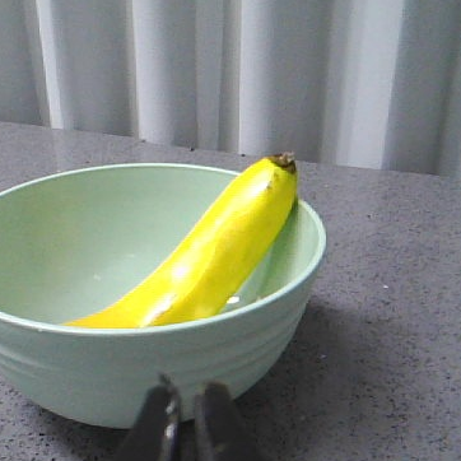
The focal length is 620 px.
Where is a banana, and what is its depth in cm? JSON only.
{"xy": [190, 288], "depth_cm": 34.1}
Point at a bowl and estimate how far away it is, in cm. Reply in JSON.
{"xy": [45, 252], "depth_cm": 39.5}
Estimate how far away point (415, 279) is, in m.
0.461
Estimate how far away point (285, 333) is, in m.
0.290
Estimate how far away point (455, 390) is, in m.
0.351
